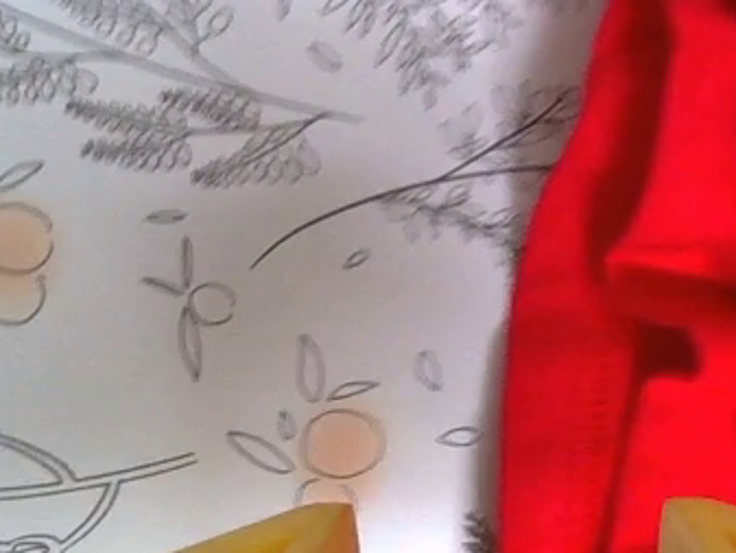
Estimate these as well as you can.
For this image, determine the depth of pixel column 315, row 237. A rough figure will do. Answer: ~140 mm
What distance is pixel column 407, row 440 from the camera at? A rough figure will do. Answer: ~142 mm
What's the distance to the stitched hem at column 553, row 422 from the camera position? A rough figure will do. Answer: ~142 mm
Now find how far the stitched hem at column 553, row 422 is from pixel column 315, row 237. A rough figure will do. Answer: ~50 mm
How much distance separates the camera from pixel column 114, row 418? A rough figure will do. Answer: ~134 mm
